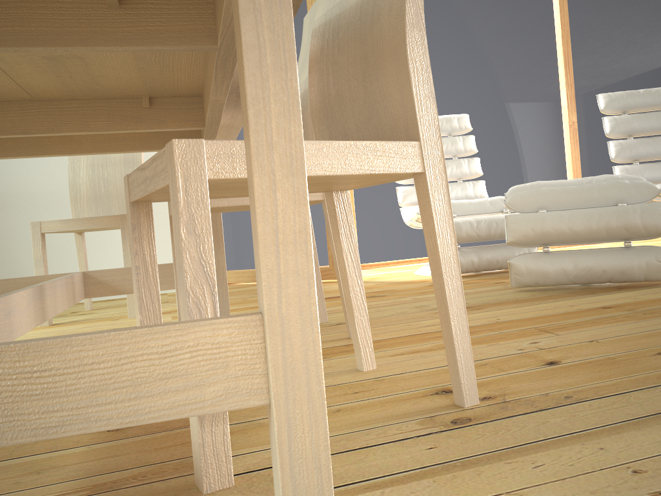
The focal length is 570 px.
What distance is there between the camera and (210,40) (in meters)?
0.95

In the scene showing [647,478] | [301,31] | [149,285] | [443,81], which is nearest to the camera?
[647,478]

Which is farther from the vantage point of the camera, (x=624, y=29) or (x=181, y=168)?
(x=624, y=29)

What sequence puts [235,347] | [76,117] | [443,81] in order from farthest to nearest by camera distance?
[443,81] → [76,117] → [235,347]

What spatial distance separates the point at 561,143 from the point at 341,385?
3855 millimetres

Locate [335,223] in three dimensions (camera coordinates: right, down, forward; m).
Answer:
(0.01, -0.01, 1.20)

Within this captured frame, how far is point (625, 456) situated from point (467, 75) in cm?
381

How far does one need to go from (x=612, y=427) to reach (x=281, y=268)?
56cm

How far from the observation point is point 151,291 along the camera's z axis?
1033mm

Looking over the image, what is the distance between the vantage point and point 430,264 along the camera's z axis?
94cm

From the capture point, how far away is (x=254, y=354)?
574mm

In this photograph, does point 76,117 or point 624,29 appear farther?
point 624,29

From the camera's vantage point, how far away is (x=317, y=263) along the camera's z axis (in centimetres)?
188

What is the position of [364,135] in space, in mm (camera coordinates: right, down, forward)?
(62, -174, 1045)

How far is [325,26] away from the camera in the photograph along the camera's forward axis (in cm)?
116

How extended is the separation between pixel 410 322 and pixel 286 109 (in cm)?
128

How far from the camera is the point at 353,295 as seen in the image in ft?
3.97

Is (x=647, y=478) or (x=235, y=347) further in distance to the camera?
(x=647, y=478)

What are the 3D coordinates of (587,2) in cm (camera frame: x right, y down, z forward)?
(203, -179, 451)

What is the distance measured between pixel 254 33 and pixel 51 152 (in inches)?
62.6

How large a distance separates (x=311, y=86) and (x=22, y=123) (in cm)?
86

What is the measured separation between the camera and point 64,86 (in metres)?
1.44

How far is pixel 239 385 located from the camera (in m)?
0.57
